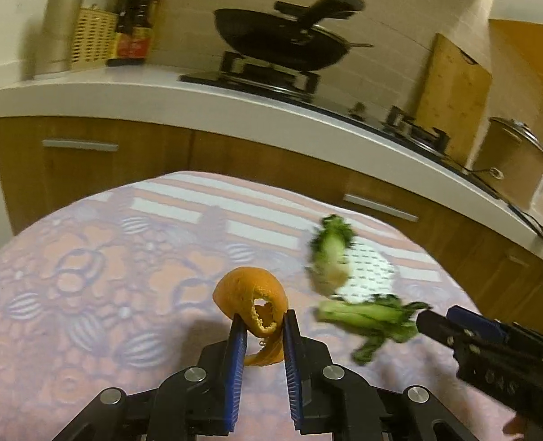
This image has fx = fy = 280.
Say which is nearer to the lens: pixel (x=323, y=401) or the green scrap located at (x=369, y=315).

pixel (x=323, y=401)

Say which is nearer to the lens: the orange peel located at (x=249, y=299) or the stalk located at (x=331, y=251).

orange peel

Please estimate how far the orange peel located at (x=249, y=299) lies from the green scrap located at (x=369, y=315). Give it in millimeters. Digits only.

135

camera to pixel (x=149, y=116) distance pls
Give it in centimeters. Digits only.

32.0

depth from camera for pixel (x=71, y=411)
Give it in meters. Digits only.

0.093

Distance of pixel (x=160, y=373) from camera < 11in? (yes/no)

yes

